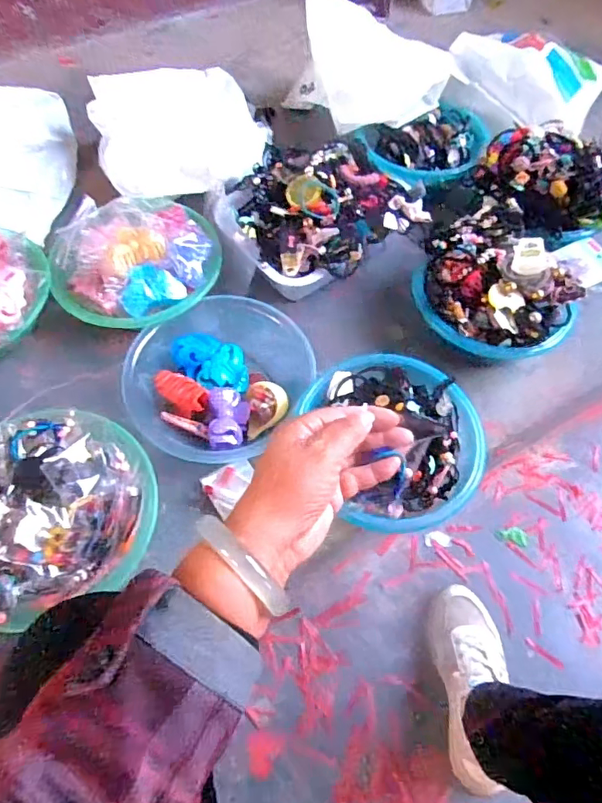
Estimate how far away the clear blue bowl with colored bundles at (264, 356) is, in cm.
68.3
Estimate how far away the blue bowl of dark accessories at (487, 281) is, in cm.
72.0
